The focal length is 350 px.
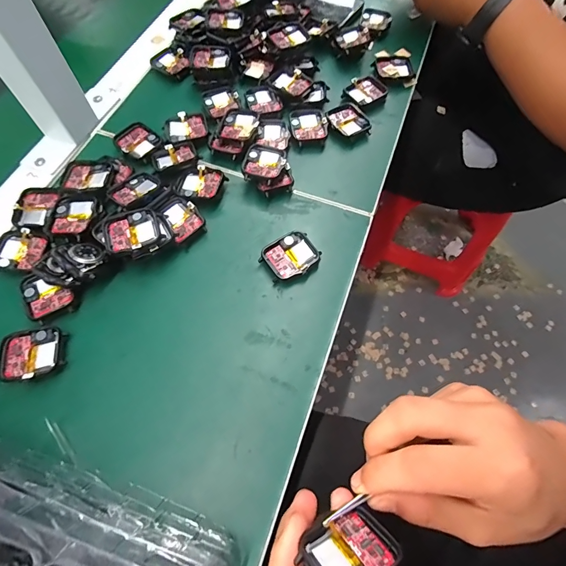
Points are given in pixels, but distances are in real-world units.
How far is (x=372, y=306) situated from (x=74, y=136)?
0.902 meters

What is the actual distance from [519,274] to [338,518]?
4.114 ft

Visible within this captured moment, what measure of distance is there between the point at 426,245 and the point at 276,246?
102.7 centimetres

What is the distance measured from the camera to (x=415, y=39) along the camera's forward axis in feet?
1.433

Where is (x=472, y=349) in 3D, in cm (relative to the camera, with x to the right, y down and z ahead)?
(56.0, 19.6, 102.4)

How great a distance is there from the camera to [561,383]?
98.8 centimetres

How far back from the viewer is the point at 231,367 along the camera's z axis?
271 millimetres

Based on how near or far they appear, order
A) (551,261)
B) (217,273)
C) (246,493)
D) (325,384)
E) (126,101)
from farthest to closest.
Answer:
(551,261) → (325,384) → (126,101) → (217,273) → (246,493)

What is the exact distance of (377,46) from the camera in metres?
0.442

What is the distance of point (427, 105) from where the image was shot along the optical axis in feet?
2.041

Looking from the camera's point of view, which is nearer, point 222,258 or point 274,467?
point 274,467

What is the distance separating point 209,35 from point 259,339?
35.1 cm

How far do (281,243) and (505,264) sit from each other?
115.7 centimetres

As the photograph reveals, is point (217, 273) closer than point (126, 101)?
Yes

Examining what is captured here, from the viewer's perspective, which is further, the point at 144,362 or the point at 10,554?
the point at 144,362

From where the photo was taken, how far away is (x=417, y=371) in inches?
38.88

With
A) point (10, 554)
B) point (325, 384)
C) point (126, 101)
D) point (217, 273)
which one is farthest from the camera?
point (325, 384)

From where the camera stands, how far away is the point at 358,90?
1.261 feet

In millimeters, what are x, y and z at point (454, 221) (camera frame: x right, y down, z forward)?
(602, -216, 1214)

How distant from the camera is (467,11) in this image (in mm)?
388

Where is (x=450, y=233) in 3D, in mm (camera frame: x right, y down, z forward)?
(583, -172, 1206)

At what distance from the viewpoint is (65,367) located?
0.262 metres

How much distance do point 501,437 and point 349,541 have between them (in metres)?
0.091
